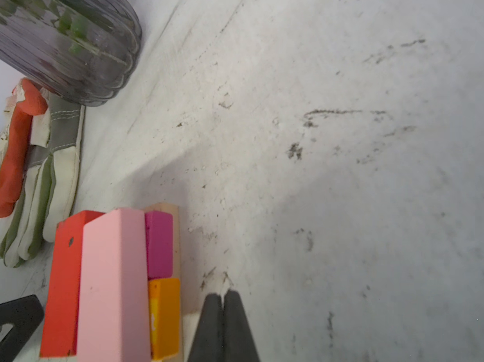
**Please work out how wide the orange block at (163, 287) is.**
~0.6 inches

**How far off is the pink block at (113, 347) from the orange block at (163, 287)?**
~1.1 inches

